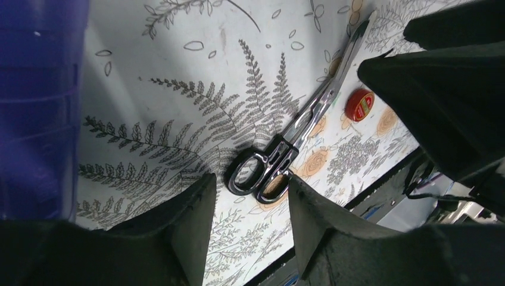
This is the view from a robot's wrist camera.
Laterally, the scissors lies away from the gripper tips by 0.7 inches right.
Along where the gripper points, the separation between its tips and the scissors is 0.9 inches.
